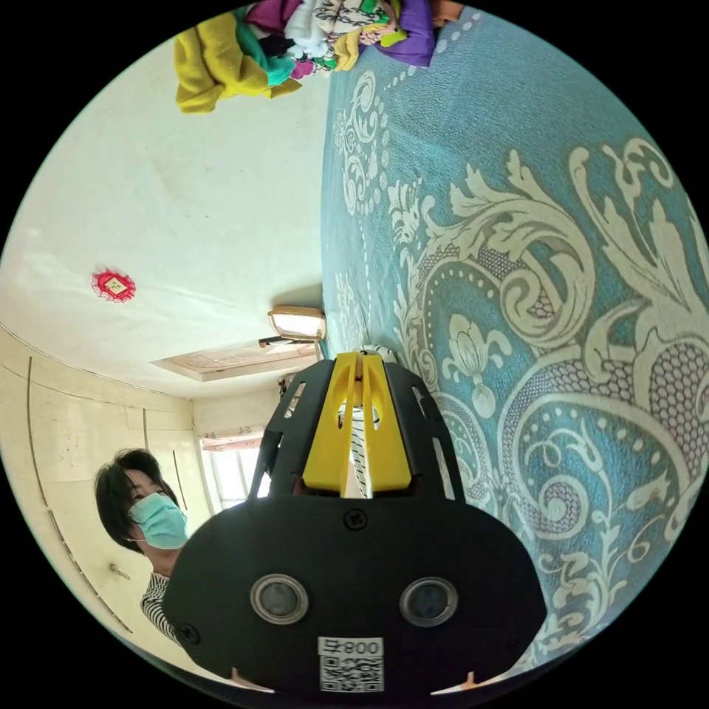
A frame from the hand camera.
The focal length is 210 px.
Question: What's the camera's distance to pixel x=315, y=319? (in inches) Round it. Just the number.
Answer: 54

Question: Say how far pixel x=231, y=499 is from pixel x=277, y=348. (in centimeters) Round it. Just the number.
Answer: 387

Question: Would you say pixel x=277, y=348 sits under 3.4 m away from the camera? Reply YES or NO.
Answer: YES.

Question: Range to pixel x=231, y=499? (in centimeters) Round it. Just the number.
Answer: 354

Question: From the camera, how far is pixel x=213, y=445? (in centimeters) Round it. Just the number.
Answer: 356

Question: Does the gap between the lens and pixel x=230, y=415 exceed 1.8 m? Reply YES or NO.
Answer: YES.

